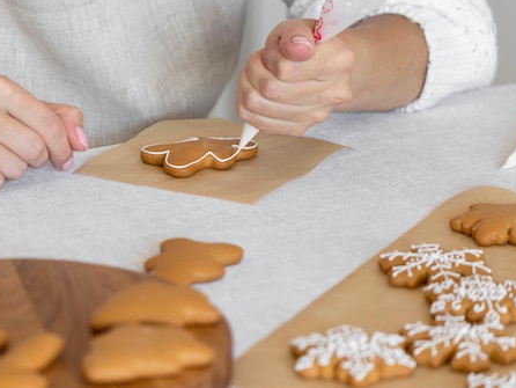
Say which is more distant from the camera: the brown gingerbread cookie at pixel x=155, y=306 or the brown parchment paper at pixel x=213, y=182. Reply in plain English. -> The farther one is the brown parchment paper.
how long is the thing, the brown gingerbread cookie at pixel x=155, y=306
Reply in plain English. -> That's around 0.086 meters.
